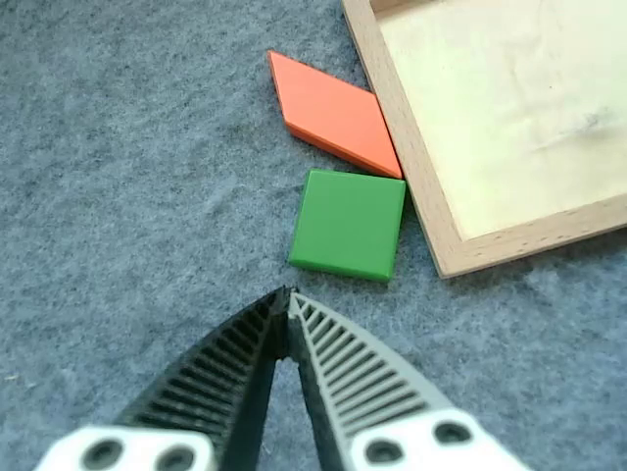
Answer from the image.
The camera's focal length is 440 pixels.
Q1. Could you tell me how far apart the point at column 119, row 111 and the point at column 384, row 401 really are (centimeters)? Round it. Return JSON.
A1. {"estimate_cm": 17}

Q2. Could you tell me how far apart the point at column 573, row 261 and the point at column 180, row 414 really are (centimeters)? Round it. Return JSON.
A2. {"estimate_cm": 13}

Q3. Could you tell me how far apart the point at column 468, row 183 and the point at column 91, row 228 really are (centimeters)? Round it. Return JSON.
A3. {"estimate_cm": 15}

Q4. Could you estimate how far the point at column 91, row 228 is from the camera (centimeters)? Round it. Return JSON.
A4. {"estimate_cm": 18}

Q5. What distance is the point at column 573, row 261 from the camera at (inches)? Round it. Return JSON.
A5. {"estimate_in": 6}

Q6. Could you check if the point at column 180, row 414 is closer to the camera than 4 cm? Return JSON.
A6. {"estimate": false}

